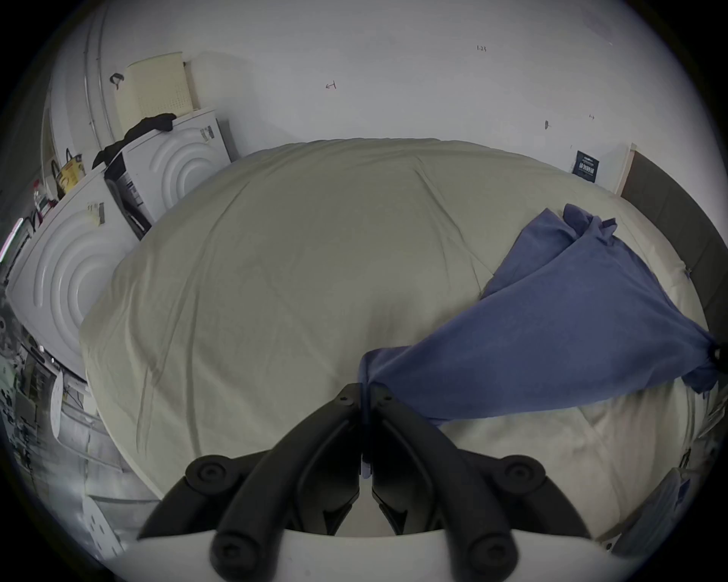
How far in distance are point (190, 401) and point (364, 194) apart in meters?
0.401

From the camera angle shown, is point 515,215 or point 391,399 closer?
point 391,399

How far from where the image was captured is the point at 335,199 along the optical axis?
0.364 meters

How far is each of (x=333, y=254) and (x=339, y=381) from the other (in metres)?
0.159

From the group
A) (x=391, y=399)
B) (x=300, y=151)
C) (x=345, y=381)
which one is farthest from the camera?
(x=300, y=151)

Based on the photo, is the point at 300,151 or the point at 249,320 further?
the point at 300,151

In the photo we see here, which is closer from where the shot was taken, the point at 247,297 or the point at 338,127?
the point at 247,297

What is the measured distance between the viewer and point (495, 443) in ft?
0.398

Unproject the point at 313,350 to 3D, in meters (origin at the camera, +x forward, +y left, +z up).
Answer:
(0.189, 0.047, -0.054)

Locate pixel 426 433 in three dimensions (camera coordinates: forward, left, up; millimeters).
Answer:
(62, -22, -49)

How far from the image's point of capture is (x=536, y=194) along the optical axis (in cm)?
36.3

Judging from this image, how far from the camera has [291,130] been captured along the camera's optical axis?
845mm

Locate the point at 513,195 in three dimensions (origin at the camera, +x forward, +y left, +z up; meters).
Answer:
(0.351, -0.313, 0.201)

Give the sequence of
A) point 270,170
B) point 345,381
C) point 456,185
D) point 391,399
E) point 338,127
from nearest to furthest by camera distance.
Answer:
point 391,399
point 345,381
point 456,185
point 270,170
point 338,127

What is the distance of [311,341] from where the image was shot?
0.642 ft

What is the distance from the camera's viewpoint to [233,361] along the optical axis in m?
0.186

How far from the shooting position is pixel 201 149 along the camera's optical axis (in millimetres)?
673

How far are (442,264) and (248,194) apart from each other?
480mm

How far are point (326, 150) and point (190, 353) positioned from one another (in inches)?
28.12

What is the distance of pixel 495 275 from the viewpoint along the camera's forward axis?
22.1 cm

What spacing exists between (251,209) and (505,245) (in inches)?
18.21

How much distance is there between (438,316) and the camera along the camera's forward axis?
201mm

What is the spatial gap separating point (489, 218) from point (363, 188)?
23.6cm
